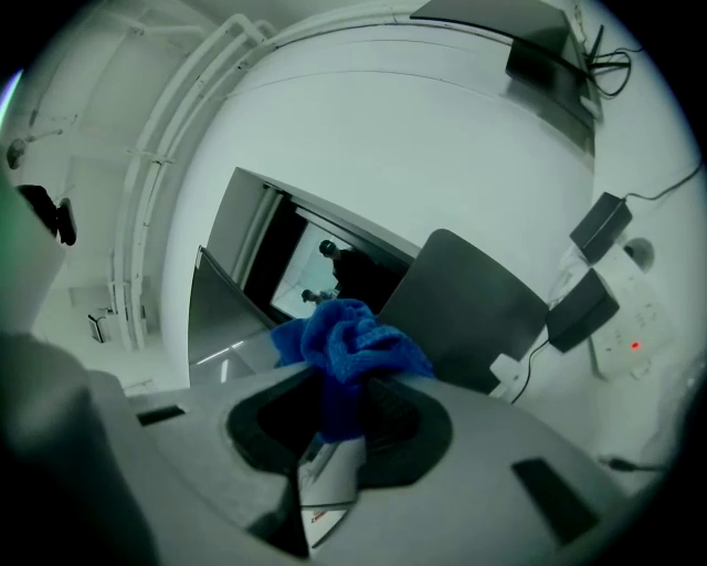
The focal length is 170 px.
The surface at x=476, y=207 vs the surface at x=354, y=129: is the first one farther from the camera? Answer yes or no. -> No
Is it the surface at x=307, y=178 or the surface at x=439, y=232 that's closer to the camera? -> The surface at x=439, y=232
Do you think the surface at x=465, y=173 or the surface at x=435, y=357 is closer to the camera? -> The surface at x=435, y=357
